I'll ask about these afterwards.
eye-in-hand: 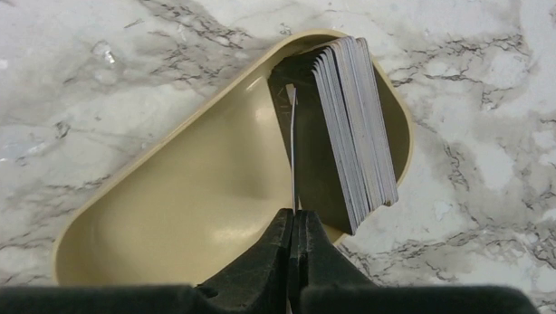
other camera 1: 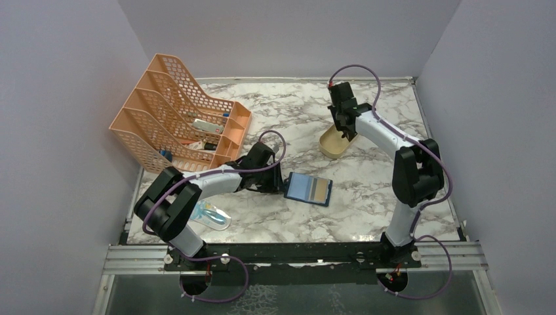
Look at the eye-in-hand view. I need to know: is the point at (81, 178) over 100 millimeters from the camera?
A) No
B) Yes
B)
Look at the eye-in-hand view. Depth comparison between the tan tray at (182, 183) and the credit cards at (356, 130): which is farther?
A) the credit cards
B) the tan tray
B)
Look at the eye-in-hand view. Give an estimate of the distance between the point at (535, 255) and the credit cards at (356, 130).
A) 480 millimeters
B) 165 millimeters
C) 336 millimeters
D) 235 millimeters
D)
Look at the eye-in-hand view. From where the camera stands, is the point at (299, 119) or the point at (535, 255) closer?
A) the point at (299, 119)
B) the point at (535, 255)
A)
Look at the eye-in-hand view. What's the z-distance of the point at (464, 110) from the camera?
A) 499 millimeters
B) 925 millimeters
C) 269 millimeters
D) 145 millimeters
C)
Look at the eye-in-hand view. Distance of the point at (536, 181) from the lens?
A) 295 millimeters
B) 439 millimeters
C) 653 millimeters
A)
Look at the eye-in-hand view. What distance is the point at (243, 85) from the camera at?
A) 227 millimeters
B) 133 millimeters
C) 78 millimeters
A)
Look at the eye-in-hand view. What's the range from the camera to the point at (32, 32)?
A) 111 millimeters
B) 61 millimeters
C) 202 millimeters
C)
